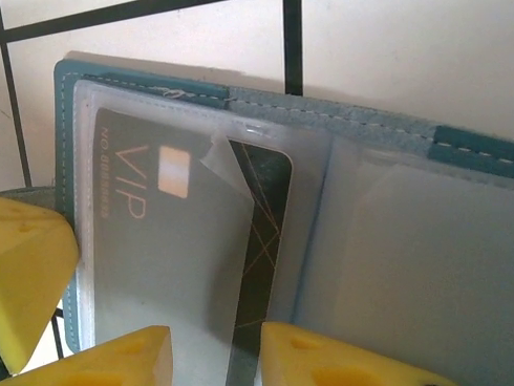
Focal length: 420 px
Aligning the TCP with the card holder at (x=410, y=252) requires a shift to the right.
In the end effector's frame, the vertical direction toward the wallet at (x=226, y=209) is up.
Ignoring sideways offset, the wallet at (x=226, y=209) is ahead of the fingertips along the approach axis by 1.1 centimeters.
